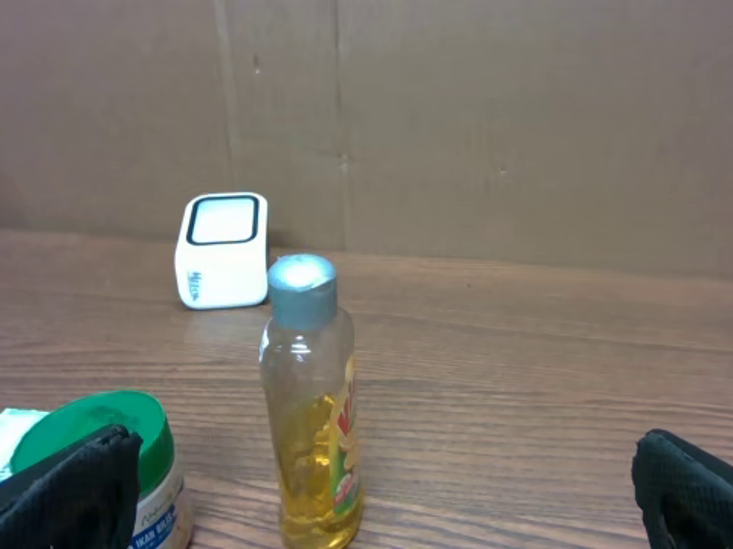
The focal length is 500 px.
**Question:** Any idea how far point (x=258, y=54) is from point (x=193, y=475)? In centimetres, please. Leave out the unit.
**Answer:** 46.4

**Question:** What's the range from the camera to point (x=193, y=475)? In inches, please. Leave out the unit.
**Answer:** 12.9

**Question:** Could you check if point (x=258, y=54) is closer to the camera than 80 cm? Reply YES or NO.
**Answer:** YES

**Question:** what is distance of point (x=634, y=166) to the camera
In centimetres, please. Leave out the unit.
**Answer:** 53.6

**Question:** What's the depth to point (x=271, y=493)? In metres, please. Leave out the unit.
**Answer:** 0.312

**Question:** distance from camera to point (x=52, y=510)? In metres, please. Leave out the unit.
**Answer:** 0.075

